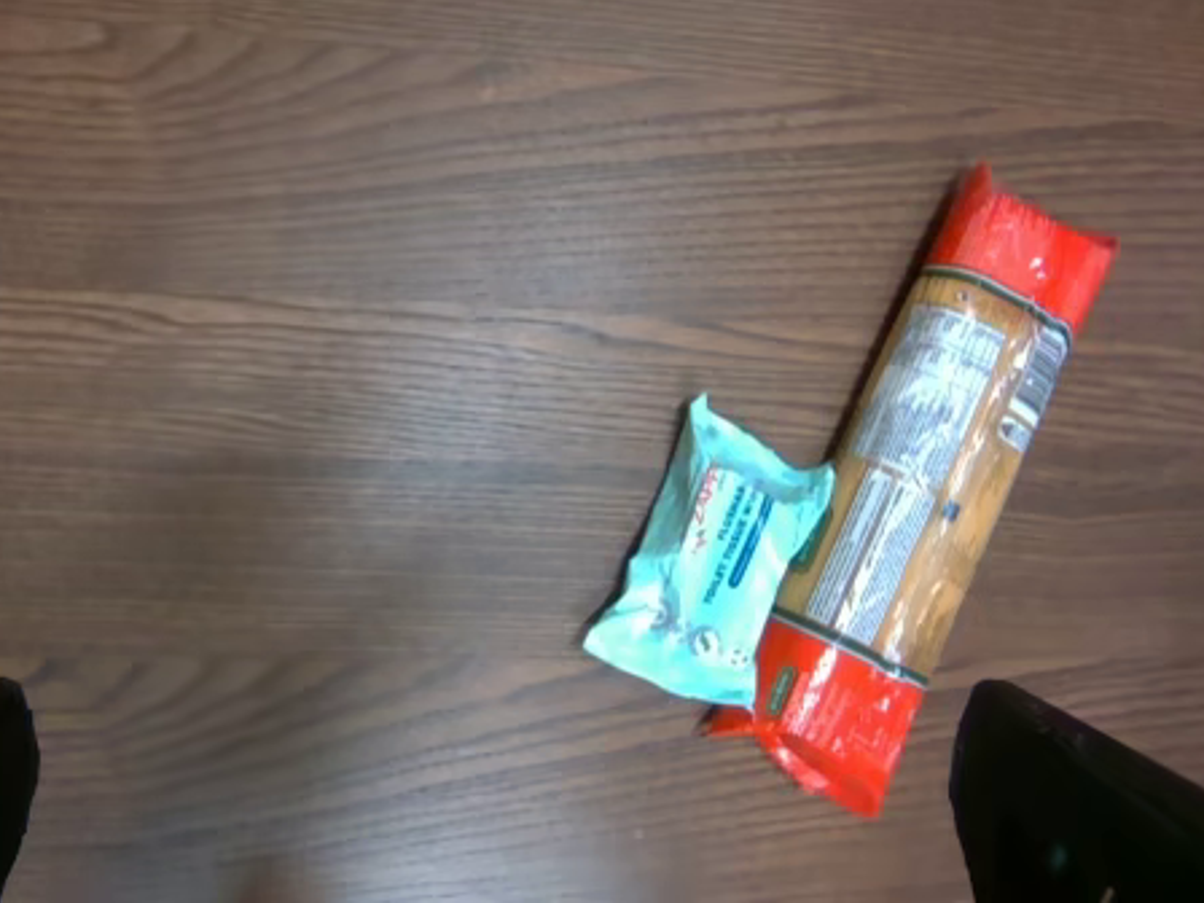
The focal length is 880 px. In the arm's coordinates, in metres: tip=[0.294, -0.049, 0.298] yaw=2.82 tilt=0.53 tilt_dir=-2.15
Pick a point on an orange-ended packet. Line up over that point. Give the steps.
Orange-ended packet: at (1009, 280)
Spot straight below the gripper: (375, 534)
Offset right in the picture ≈ 0.291 m
Offset up in the picture ≈ 0.120 m
Picture right, in the arm's axes = (cos(yaw), sin(yaw)) = (cos(2.82), sin(2.82)) = (-0.949, 0.316)
Picture up, in the arm's axes = (-sin(yaw), cos(yaw)) = (-0.316, -0.949)
Move = offset right × picture right + offset up × picture up = 0.291 × (-0.949, 0.316) + 0.120 × (-0.316, -0.949) = (-0.314, -0.022) m
Goal = tip + move = (0.294, -0.049) + (-0.314, -0.022) = (-0.020, -0.071) m
Distance to move = √((-0.314)² + (-0.022)²) = 0.315 m
Lined up to begin with (within 0.02 m)? 0.315 ≥ 0.02, so no
